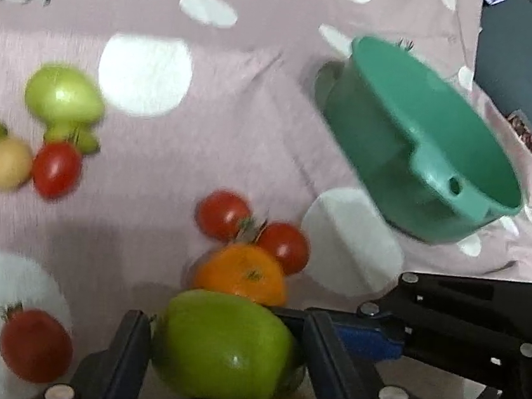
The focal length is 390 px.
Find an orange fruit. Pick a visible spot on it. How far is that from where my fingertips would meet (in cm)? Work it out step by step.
Where the fingertips would meet: at (231, 324), depth ~ 13.1 cm
Orange fruit: at (246, 270), depth ~ 16.8 cm
Ahead = object depth - fingertip depth = 16.8 - 13.1 = 3.7 cm
Right of the fingertips ~ 0.7 cm
Down from the fingertips ~ -1.4 cm
Distance = sqrt(ahead**2 + right**2 + down**2) = sqrt(3.7**2 + 0.7**2 + (-1.4)**2) = 4.0 cm
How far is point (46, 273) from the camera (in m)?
0.165
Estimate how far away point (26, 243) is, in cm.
16.9
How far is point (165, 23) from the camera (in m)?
0.326
